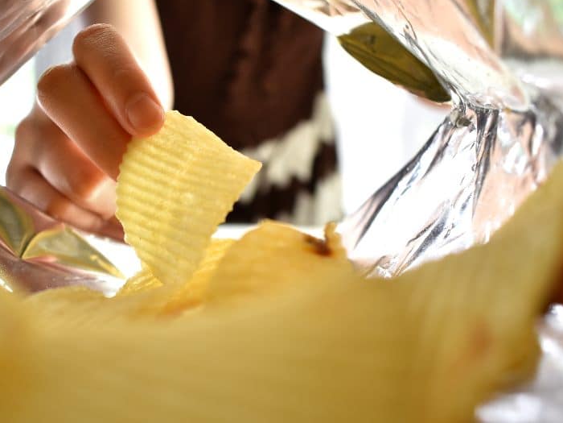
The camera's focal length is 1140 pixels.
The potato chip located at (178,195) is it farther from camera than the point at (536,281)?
Yes
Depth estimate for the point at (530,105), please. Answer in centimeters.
29.8
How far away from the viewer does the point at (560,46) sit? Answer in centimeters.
28.3
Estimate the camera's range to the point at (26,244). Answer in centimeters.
37.1
